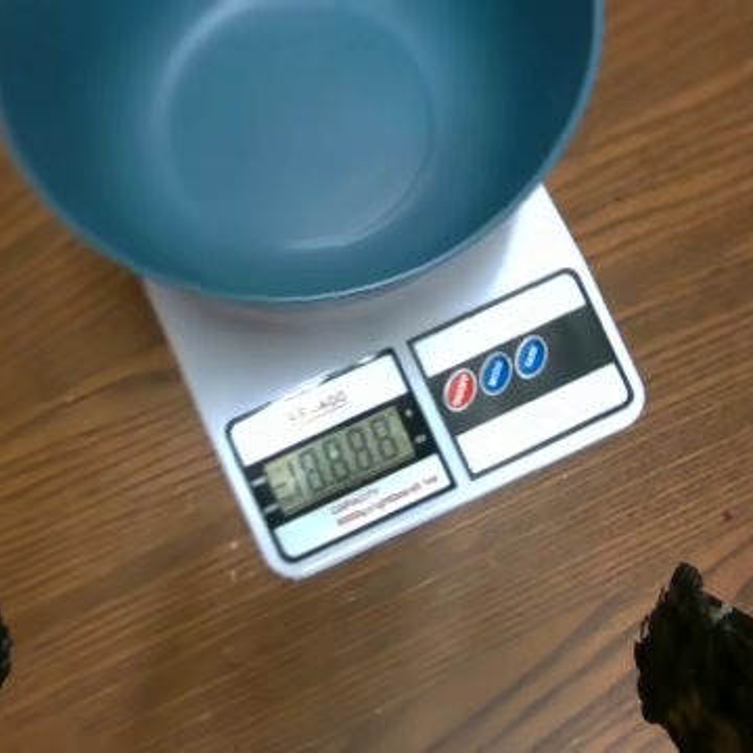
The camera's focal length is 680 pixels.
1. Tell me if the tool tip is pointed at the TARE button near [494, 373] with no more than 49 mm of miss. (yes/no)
No.
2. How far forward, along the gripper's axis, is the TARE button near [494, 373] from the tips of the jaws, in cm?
15.3 cm.
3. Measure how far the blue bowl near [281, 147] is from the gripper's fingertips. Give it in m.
0.188 m.
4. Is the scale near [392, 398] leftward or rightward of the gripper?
Right.
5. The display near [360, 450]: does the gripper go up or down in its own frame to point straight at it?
Down.
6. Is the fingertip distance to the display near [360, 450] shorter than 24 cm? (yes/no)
Yes.
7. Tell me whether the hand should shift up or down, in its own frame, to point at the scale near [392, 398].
Down.
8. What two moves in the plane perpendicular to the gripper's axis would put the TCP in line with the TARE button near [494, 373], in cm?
Right 5.8 cm, down 3.6 cm.
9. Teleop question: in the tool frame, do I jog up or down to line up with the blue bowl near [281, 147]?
Up.
